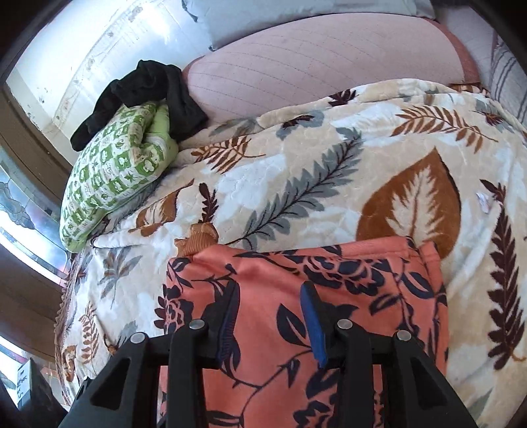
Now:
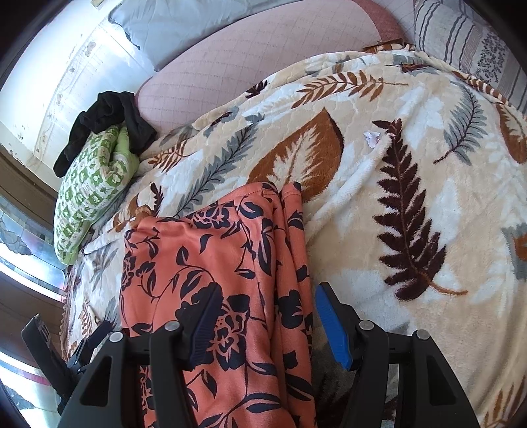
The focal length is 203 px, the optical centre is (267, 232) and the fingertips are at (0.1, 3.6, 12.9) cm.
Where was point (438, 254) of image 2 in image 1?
[519, 329]
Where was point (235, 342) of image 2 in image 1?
out of view
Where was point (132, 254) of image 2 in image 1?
[182, 293]
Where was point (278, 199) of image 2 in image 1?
[422, 262]
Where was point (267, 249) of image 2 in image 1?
[436, 338]
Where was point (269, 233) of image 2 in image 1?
[437, 319]
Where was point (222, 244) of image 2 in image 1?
[372, 323]
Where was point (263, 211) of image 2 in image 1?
[431, 289]
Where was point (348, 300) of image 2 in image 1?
[463, 373]
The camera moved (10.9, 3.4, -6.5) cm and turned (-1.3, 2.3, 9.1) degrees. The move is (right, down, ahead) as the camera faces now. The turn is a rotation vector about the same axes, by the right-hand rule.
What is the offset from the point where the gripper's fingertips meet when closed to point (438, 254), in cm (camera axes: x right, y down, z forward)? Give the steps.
In image 1: (519, 329)
Lens distortion: too large to triangulate
Depth ~ 12.3 cm
Right of the camera ~ 14.2 cm
Down from the camera ~ 1.8 cm
Offset = (right, down, depth) - fingertips = (14.2, 1.8, 12.3) - (0.1, 3.6, 12.9) = (14.1, -1.8, -0.6) cm
Between the fingers? no
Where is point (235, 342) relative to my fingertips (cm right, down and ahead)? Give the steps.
In image 1: out of view, so can't triangulate
Depth ~ 12.8 cm
Right of the camera ~ -2.2 cm
Down from the camera ~ 7.9 cm
Offset = (right, down, depth) - fingertips = (-2.2, 7.9, 12.8) - (0.1, 3.6, 12.9) = (-2.3, 4.3, -0.1) cm
Between the fingers? no
